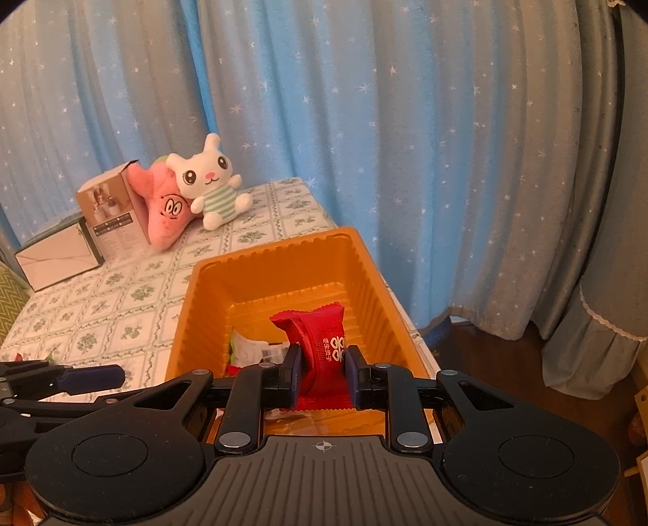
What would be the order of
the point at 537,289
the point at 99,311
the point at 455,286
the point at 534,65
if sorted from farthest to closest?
1. the point at 455,286
2. the point at 537,289
3. the point at 534,65
4. the point at 99,311

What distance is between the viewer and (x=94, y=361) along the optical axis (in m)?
0.35

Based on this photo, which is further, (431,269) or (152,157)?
(431,269)

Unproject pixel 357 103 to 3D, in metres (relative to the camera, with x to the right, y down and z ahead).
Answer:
(0.093, -0.463, 0.700)

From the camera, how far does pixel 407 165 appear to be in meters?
0.77

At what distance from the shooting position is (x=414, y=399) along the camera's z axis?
0.243 feet

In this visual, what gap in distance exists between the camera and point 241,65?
582mm

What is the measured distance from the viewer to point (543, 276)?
89.6 cm

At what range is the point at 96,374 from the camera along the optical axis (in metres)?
0.16

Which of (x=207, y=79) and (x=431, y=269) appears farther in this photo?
(x=431, y=269)

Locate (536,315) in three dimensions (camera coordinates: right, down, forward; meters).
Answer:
(0.928, 0.156, 1.073)

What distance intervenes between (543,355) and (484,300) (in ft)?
1.24

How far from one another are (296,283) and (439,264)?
0.77 meters

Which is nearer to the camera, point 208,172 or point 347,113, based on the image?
point 208,172

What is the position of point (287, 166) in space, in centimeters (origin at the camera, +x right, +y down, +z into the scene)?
(-9.5, -30.8, 78.4)

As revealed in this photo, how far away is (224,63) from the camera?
57.2 cm

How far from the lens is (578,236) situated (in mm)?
772

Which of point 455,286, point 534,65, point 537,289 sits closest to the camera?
point 534,65

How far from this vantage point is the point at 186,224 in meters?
0.62

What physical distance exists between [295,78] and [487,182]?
65.2 cm

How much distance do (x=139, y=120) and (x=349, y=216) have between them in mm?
714

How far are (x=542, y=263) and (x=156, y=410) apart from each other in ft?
3.74
